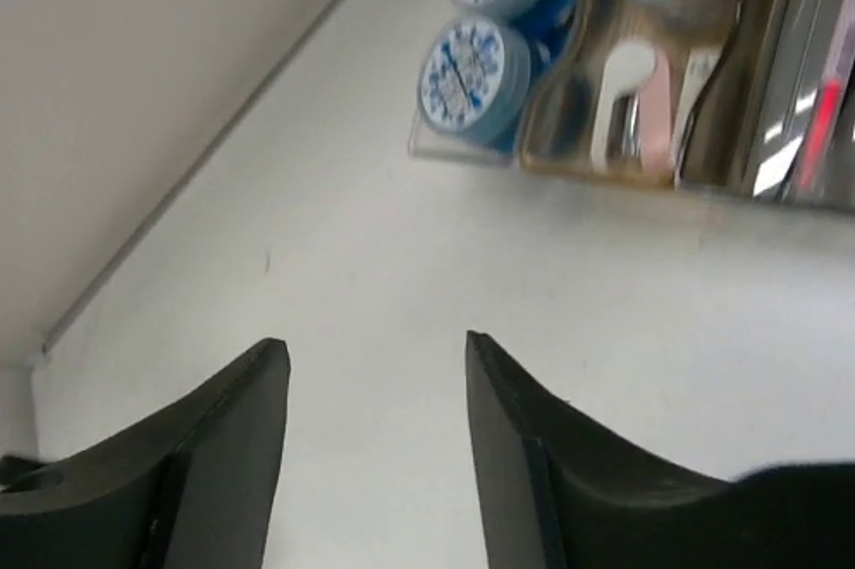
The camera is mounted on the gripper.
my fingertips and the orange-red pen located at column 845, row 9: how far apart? Measured from the fingertips, the orange-red pen located at column 845, row 9 is 11.3 in away.
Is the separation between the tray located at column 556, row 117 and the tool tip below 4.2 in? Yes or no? no
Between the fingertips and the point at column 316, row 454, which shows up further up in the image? In the image, the fingertips appear further up.
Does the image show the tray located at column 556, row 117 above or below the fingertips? In the image, the tray located at column 556, row 117 is above the fingertips.
